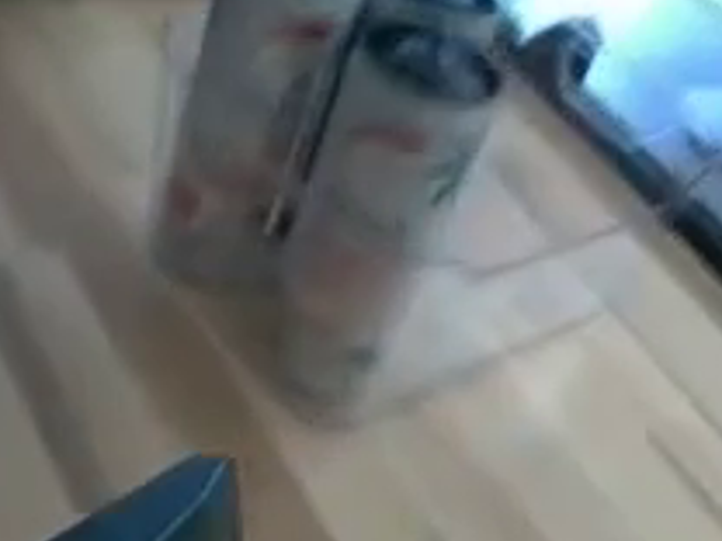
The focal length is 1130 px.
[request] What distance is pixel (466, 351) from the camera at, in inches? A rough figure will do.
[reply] 21 inches
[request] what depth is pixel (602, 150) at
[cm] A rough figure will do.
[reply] 72 centimeters
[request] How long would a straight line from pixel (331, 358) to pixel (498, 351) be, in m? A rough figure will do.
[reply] 0.12 meters
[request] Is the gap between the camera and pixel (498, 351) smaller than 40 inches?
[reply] yes
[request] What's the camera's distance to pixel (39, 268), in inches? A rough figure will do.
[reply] 20 inches
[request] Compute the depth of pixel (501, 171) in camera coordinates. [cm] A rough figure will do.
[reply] 68 centimeters
